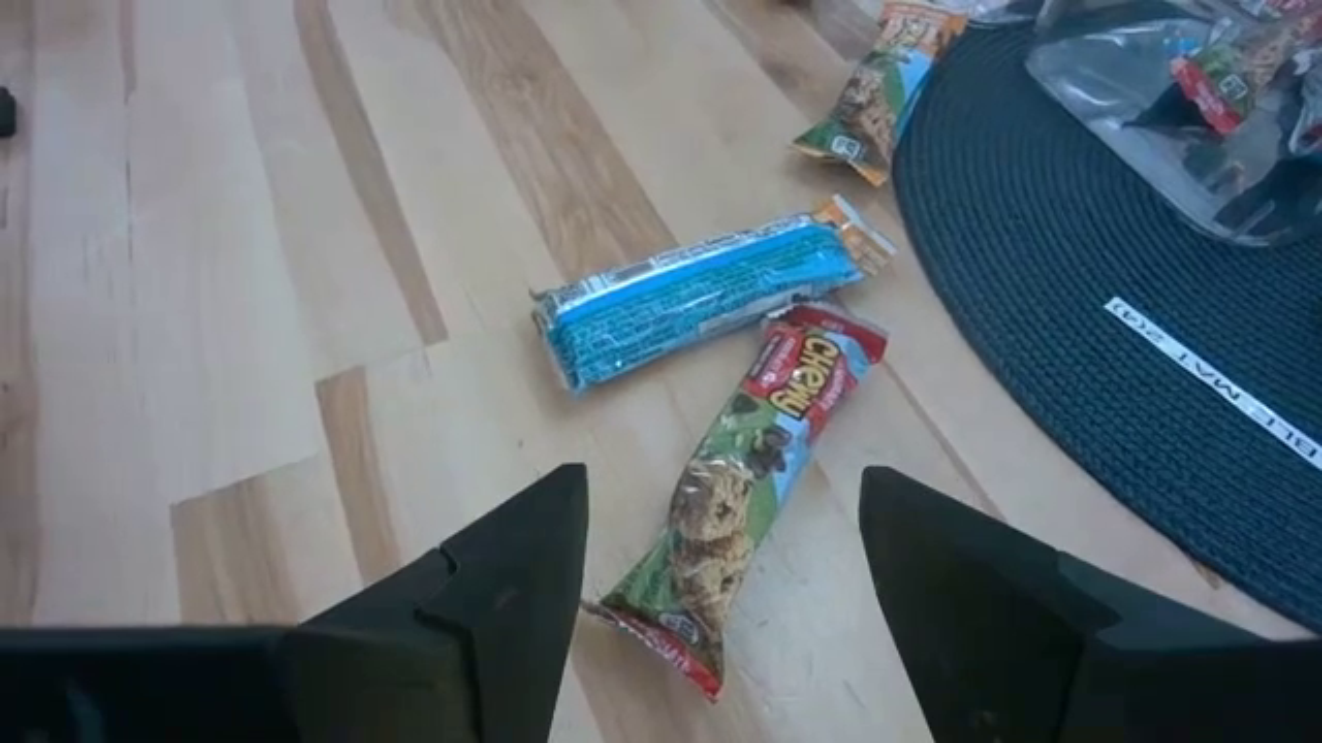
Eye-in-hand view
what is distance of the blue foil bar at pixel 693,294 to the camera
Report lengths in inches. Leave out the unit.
8.7
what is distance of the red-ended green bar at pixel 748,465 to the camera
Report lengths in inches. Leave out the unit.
7.4
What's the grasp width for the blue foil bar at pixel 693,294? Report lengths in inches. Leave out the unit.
1.2
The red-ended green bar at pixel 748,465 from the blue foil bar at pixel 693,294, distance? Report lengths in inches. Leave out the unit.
2.5
